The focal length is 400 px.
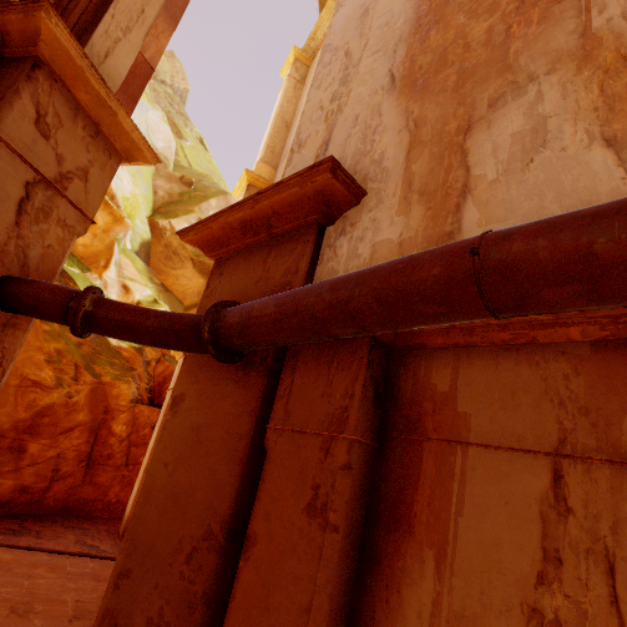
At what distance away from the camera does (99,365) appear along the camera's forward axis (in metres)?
12.4

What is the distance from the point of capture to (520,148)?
3.70 metres

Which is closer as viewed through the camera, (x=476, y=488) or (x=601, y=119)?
(x=476, y=488)

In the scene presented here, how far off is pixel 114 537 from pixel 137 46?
1144 cm

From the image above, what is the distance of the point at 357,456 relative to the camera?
3.09 metres

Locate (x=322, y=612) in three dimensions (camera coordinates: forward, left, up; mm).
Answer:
(2698, -53, -2061)

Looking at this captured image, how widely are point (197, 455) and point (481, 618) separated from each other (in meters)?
3.37

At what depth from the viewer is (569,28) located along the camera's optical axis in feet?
12.9

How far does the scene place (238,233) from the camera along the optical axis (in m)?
6.01

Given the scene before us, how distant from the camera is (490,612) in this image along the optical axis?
2312mm

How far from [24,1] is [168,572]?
7.32 metres

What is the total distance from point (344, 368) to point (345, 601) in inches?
67.6

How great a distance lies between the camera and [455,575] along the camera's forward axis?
251cm

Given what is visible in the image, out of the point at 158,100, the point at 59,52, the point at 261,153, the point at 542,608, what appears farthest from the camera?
the point at 158,100

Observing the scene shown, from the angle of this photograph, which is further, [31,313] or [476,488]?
[31,313]

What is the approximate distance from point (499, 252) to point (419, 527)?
193 cm

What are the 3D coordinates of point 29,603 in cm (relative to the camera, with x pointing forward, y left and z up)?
(564, 422, -430)

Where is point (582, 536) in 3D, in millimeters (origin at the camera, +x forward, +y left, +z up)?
(2201, -1459, -1218)

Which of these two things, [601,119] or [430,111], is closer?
[601,119]

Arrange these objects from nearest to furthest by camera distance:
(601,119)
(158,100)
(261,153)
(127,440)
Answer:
(601,119) < (127,440) < (261,153) < (158,100)

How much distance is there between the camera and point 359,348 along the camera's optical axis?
11.3ft

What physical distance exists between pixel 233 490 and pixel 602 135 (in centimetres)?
453

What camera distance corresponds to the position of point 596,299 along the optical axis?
1.94m
